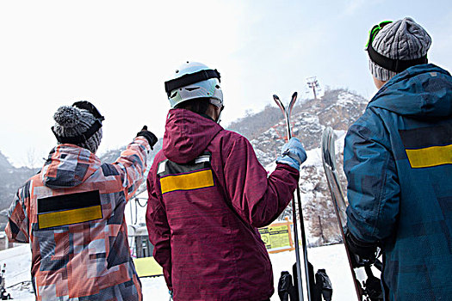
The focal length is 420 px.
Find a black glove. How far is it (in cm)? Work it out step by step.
Pixel: (361, 250)
Edge pixels: (343, 233), (373, 262)
Size in pixels = √((373 − 343)² + (262 − 233)²) = 42 px
True size ≈ 15.8 cm
Distance = focal length × true size ÷ size in pixels = 420 × 15.8 ÷ 42 = 158.0 cm
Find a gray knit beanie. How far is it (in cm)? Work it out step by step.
Pixel: (399, 45)
Edge pixels: (370, 69), (421, 27)
Size in pixels = √((421 − 370)² + (69 − 27)²) = 66 px
True size ≈ 23.8 cm
Distance = focal length × true size ÷ size in pixels = 420 × 23.8 ÷ 66 = 151.5 cm
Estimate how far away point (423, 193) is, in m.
1.329
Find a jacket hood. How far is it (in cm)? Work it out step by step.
Pixel: (187, 135)
Edge pixels: (164, 155), (207, 118)
Size in pixels = √((207 − 164)² + (155 − 118)²) = 57 px
True size ≈ 21.2 cm
Distance = focal length × true size ÷ size in pixels = 420 × 21.2 ÷ 57 = 156.2 cm
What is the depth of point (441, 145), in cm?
135.2
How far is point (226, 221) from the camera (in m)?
1.521
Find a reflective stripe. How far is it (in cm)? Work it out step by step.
Pixel: (69, 217)
Edge pixels: (38, 222), (101, 211)
Size in pixels = √((101 − 38)² + (222 − 211)²) = 64 px
True size ≈ 27.5 cm
Distance = focal length × true size ÷ size in pixels = 420 × 27.5 ÷ 64 = 180.5 cm
